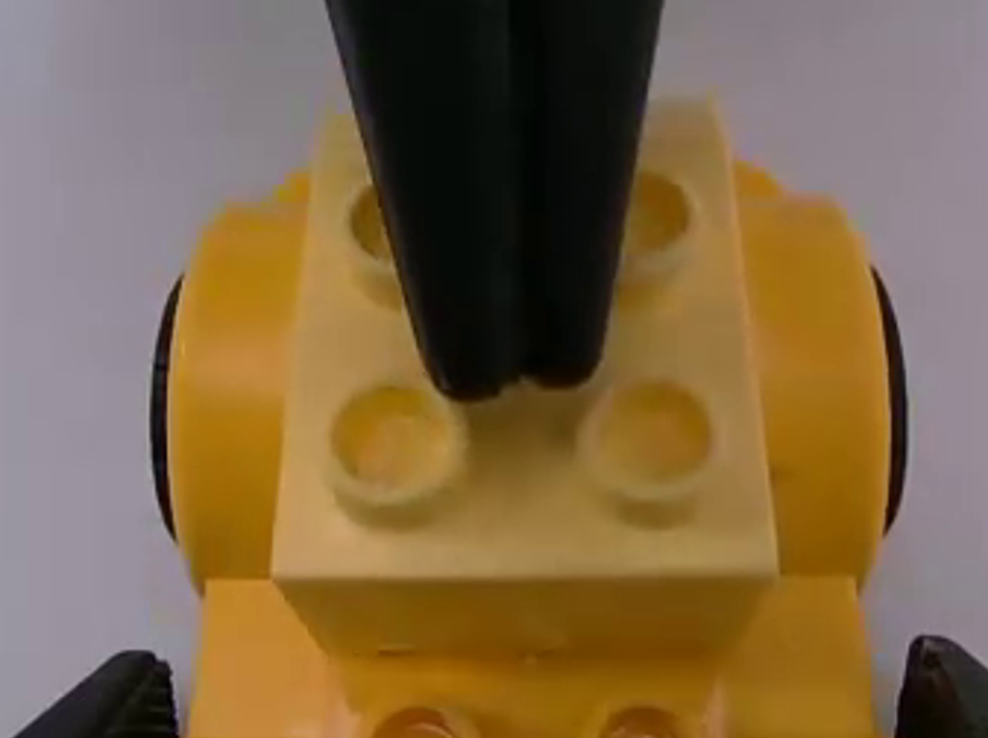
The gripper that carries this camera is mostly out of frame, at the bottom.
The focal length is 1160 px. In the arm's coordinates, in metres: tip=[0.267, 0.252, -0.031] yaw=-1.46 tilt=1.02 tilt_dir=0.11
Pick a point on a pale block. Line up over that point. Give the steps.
Pale block: at (526, 590)
Where the gripper would land: (530, 712)
Error right in the picture ~ 0.000 m
Error up in the picture ~ 0.001 m
Picture right, in the arm's axes = (cos(yaw), sin(yaw)) = (cos(-1.46), sin(-1.46)) = (0.111, -0.994)
Picture up, in the arm's axes = (-sin(yaw), cos(yaw)) = (0.994, 0.111)
Move = error right * picture right + error up * picture up = 0.000 * (0.111, -0.994) + 0.001 * (0.994, 0.111) = (0.001, 0.000) m
Goal = tip + move = (0.267, 0.252) + (0.001, 0.000) = (0.268, 0.252) m
Distance to move = sqrt(0.001**2 + 0.000**2) = 0.001 m
Already lined up (within 0.02 m)? 0.001 < 0.02, so yes
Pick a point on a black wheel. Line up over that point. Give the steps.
Black wheel: at (898, 399)
Where the gripper would land: (530, 712)
Error right in the picture ~ 0.031 m
Error up in the picture ~ 0.022 m
Picture right, in the arm's axes = (cos(yaw), sin(yaw)) = (cos(-1.46), sin(-1.46)) = (0.111, -0.994)
Picture up, in the arm's axes = (-sin(yaw), cos(yaw)) = (0.994, 0.111)
Move = error right * picture right + error up * picture up = 0.031 * (0.111, -0.994) + 0.022 * (0.994, 0.111) = (0.025, -0.028) m
Goal = tip + move = (0.267, 0.252) + (0.025, -0.028) = (0.292, 0.224) m
Distance to move = sqrt(0.025**2 + (-0.028)**2) = 0.038 m
Already lined up (within 0.02 m)? 0.038 >= 0.02, so no
